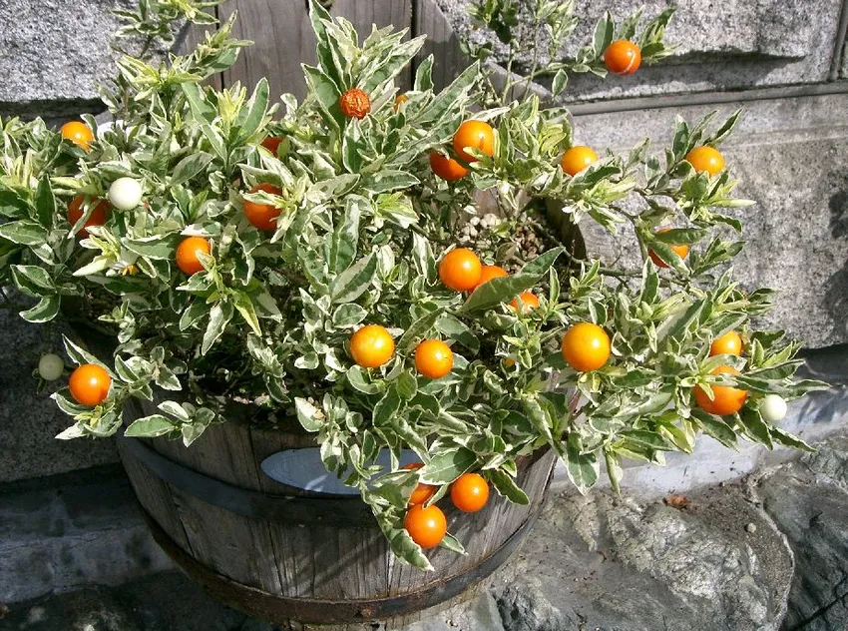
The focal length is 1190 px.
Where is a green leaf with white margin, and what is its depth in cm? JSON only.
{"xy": [511, 283], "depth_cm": 57.9}
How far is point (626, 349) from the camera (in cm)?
58.7
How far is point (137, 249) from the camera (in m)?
0.564
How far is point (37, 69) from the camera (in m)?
0.741
